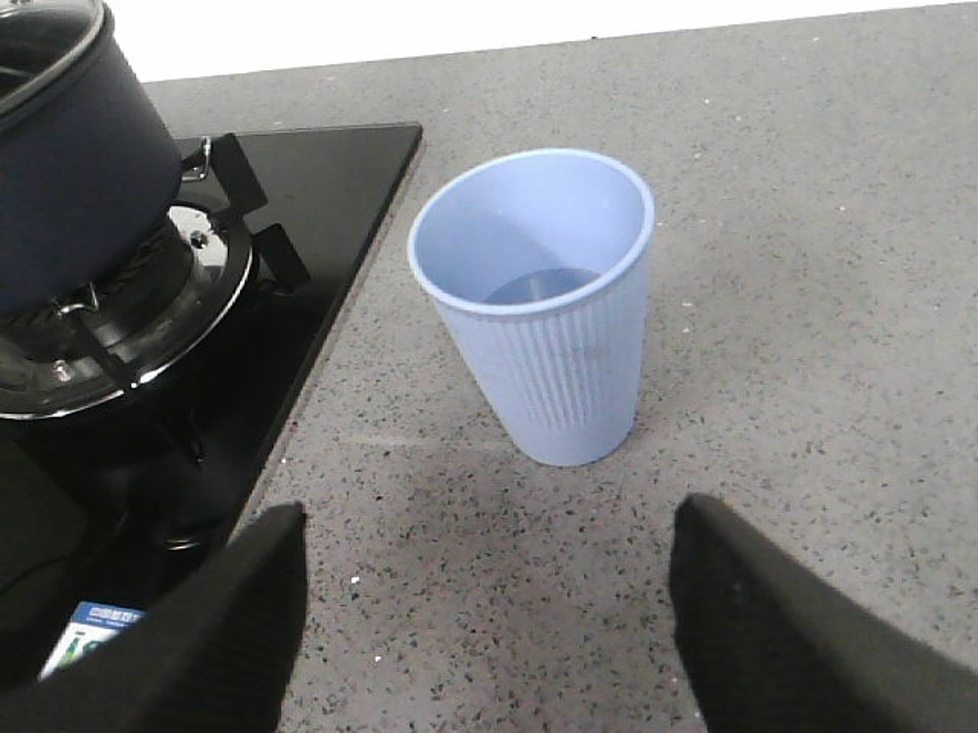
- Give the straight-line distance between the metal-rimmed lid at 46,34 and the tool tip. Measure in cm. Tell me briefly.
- 38.7 cm.
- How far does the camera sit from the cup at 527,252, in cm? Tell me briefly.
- 29.0 cm from the camera.
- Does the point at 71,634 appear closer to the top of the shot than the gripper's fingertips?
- No.
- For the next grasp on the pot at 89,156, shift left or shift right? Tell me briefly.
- Left for the pot at 89,156.
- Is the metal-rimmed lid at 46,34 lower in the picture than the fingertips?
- No.
